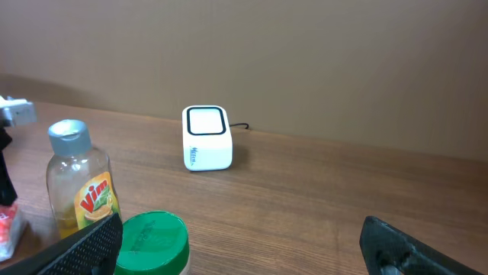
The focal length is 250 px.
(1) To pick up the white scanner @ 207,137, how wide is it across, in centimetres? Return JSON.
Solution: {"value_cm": 8.6}
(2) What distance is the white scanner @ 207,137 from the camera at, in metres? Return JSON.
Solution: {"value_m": 0.448}
